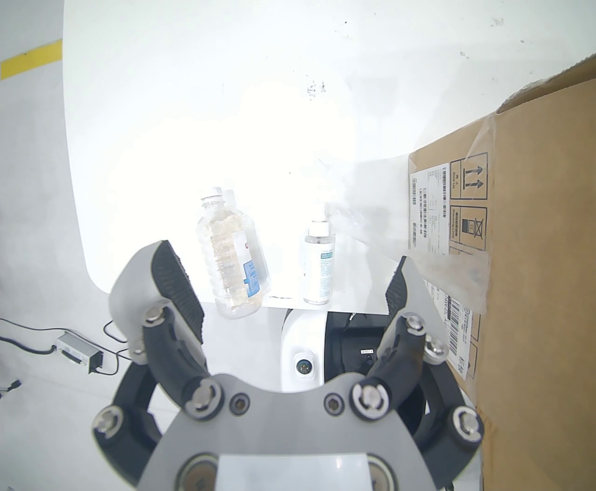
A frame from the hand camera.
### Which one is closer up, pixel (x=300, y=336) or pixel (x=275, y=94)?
That's pixel (x=275, y=94).

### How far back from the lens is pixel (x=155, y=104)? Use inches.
I'd estimate 12.4 inches.

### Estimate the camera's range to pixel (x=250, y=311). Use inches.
The camera is 12.0 inches from pixel (x=250, y=311).

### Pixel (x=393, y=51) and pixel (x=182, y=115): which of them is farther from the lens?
It would be pixel (x=182, y=115).

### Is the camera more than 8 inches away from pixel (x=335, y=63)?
yes

